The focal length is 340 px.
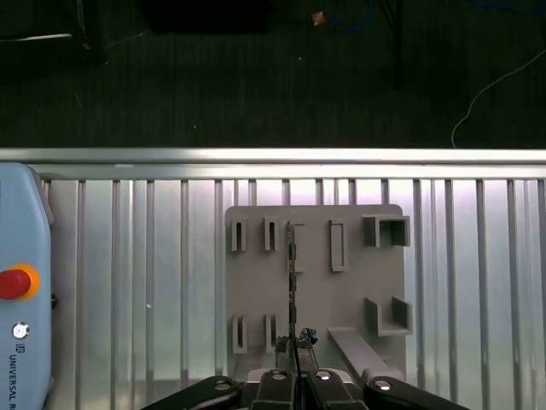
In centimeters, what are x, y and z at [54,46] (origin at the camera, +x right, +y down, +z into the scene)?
(-77.5, -58.0, 118.9)

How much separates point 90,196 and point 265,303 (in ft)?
0.773

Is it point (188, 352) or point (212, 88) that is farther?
point (212, 88)

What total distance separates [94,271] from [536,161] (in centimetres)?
54.7

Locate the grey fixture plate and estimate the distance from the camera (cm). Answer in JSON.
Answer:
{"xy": [358, 295], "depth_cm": 39.1}

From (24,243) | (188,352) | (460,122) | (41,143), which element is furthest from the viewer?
(460,122)

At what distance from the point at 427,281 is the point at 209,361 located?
10.77 inches

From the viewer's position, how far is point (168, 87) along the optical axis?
1.203 meters

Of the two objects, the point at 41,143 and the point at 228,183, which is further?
the point at 41,143

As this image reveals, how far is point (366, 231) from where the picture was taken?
38.9 centimetres

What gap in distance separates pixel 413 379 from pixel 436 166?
0.835 feet

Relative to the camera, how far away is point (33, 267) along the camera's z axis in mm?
341

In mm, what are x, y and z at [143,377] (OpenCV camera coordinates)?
(-147, 192, 384)

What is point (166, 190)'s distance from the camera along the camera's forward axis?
0.391 metres

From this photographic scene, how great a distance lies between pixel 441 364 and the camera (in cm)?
39.8

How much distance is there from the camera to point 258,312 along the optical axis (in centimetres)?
38.5

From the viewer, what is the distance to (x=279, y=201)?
0.396 m

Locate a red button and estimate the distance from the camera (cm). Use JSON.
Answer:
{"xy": [17, 283], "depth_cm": 32.2}

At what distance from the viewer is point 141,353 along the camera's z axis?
15.14 inches
